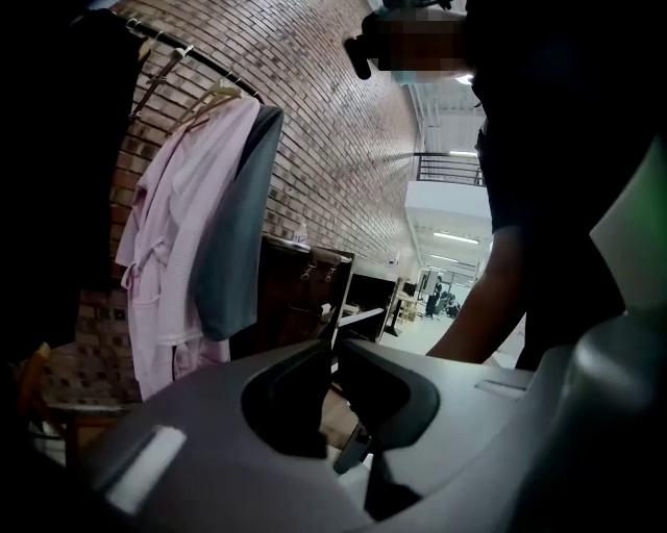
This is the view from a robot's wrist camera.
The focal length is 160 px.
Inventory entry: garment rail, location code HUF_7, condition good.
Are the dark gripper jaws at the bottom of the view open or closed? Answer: Open
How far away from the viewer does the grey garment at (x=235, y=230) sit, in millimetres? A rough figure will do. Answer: about 240 mm
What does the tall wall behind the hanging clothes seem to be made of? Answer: It seems to be made of bricks.
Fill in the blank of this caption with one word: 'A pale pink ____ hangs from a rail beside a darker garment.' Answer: Robe
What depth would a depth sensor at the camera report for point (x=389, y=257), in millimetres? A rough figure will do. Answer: about 2794 mm
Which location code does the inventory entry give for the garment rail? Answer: The location code given is HUF_7.
